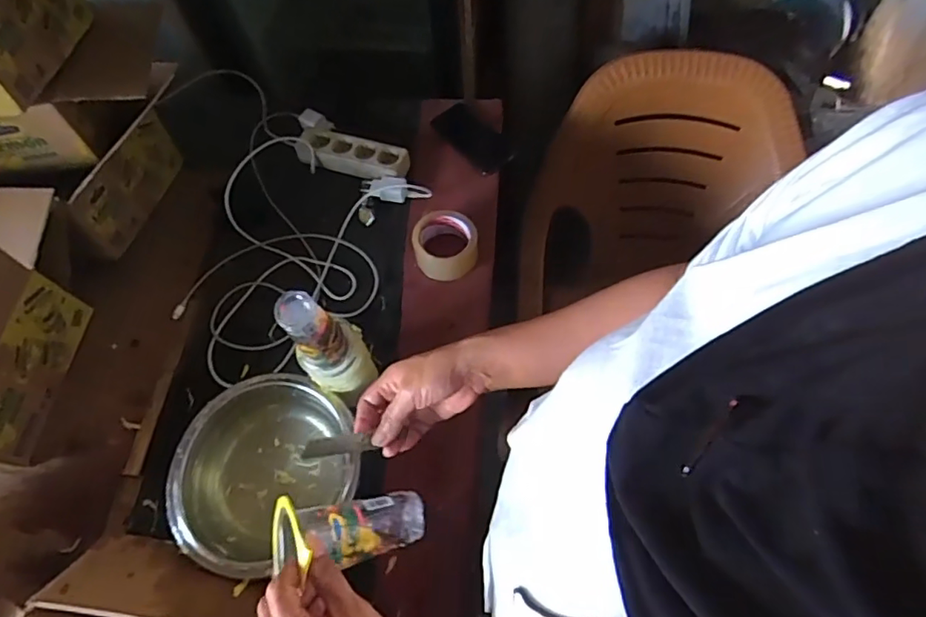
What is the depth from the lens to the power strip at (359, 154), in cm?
96.0
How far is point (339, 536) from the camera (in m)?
0.43
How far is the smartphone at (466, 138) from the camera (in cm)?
96.8
